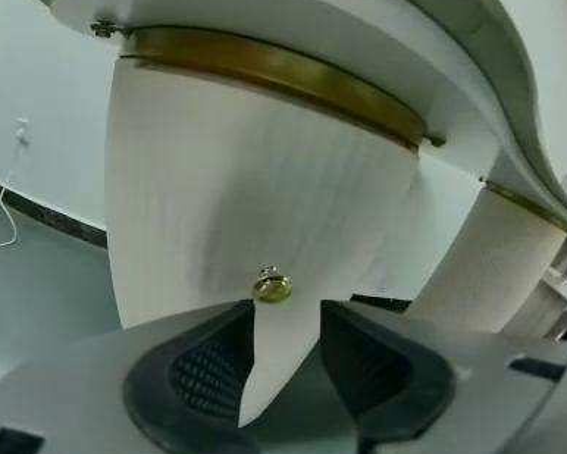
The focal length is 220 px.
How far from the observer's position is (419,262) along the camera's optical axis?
925 mm

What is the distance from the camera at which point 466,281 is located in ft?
1.70

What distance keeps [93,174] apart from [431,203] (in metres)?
1.30

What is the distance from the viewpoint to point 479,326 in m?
0.49

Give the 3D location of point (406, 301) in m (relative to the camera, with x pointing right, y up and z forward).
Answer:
(0.630, -0.407, 1.060)

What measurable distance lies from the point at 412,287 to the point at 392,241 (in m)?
0.34

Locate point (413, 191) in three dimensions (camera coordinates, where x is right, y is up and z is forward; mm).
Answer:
(484, 121, 742)

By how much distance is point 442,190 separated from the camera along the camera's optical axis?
2.434 feet

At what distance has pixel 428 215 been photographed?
80.1 cm

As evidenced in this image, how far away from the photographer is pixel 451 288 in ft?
1.83

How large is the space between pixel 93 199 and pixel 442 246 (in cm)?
149.3

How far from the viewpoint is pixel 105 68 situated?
0.50 meters

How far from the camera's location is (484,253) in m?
0.48

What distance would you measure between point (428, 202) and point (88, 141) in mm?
1295
